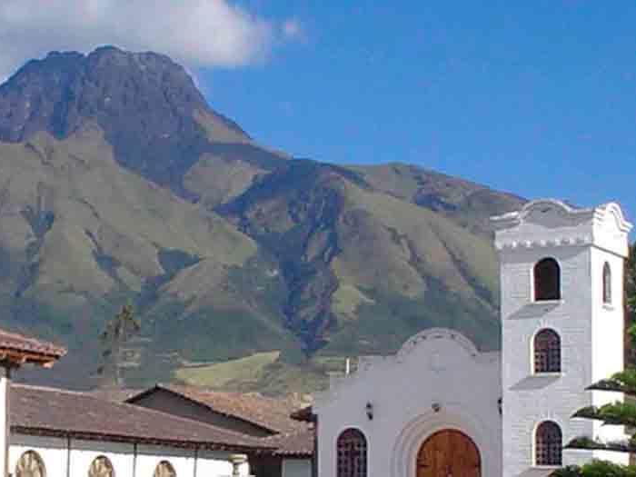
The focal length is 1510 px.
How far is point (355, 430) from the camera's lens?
4034 centimetres

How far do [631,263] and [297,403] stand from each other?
20.9 metres

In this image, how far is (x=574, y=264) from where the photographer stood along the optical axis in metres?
36.6

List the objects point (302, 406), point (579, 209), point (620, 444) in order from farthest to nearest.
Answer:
point (302, 406) → point (579, 209) → point (620, 444)

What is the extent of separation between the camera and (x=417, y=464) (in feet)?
131

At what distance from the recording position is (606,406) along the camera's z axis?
29.3 metres

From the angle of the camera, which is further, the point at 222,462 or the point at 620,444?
the point at 222,462

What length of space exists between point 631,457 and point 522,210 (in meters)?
6.51

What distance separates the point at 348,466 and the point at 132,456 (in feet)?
20.1

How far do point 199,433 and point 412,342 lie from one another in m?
6.74

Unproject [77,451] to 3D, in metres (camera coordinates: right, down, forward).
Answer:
(-5.64, 4.99, 35.44)

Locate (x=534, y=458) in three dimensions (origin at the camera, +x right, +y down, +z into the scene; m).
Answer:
(5.29, 5.36, 36.81)

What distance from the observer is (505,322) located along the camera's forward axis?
3734cm

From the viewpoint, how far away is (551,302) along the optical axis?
36781mm

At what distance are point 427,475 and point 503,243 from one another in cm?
692

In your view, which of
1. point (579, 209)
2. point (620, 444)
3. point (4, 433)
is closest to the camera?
point (4, 433)

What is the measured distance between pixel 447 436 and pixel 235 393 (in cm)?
1461

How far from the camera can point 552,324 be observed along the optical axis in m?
36.7

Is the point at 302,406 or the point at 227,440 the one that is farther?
the point at 302,406

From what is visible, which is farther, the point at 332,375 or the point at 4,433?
the point at 332,375

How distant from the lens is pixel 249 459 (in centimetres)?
4341

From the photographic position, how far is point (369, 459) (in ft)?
131

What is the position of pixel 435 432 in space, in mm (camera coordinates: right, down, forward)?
(3104, 5129, 39812)
